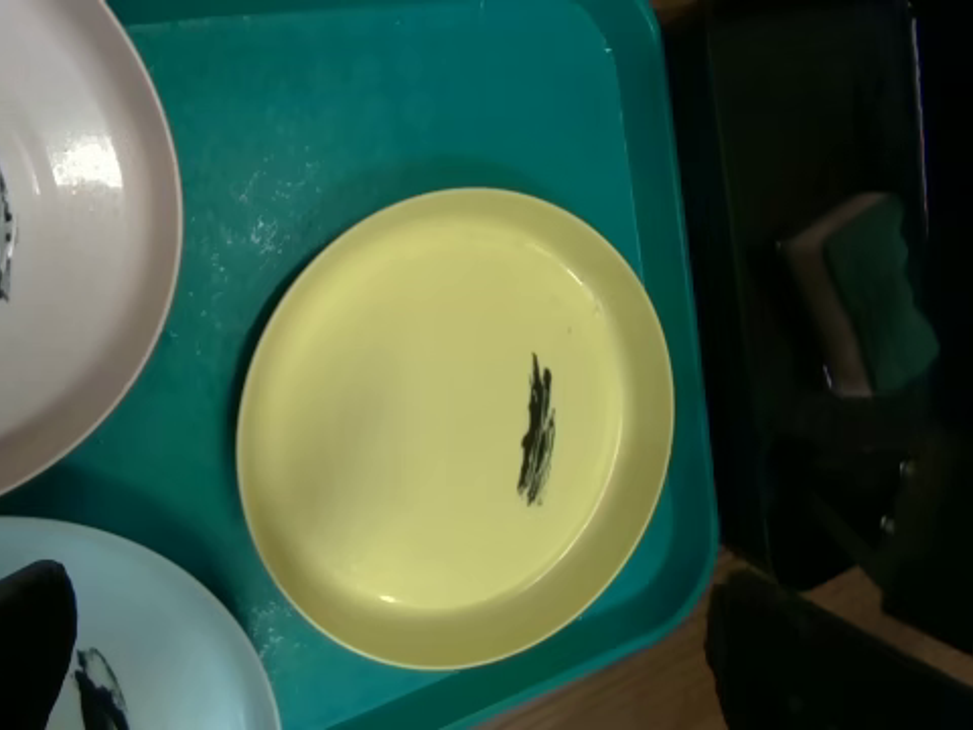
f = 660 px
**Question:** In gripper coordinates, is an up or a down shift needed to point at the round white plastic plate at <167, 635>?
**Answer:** You'd move down.

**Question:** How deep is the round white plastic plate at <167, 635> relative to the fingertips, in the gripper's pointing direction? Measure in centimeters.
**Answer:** 9.3 cm along the approach axis.

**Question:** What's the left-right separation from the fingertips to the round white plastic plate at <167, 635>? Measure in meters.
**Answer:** Around 0.078 m left.

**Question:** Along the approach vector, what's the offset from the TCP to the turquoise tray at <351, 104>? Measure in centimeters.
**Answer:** Approximately 18.9 cm.

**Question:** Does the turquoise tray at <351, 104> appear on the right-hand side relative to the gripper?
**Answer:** No

